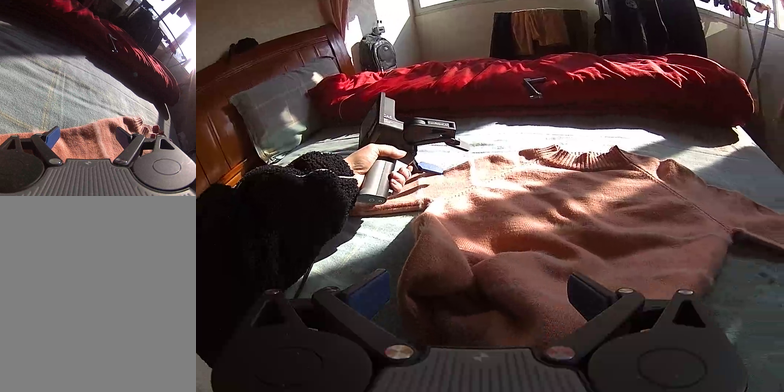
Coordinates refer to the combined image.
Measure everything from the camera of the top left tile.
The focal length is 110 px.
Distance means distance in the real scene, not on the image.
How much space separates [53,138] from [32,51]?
0.210m

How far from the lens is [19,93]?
0.142 metres

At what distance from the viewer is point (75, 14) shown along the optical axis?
34.3cm

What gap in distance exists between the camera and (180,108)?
1.493m

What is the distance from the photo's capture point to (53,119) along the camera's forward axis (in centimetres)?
16.0

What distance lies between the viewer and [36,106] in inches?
5.95

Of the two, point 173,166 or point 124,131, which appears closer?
point 173,166

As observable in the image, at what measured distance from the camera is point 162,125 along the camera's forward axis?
48.0cm

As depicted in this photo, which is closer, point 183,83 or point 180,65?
point 183,83

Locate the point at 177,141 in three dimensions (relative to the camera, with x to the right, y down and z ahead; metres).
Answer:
(0.578, 0.299, 0.607)

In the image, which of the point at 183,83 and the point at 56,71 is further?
the point at 183,83

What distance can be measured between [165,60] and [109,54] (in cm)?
236.3

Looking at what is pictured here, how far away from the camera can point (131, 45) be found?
1.803 ft

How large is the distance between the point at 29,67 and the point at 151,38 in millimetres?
1474

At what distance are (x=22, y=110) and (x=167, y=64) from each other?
8.640 feet

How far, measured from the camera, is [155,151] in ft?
0.210

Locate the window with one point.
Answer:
[194, 42]

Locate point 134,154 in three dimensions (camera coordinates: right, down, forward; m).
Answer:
(0.025, 0.037, 0.067)
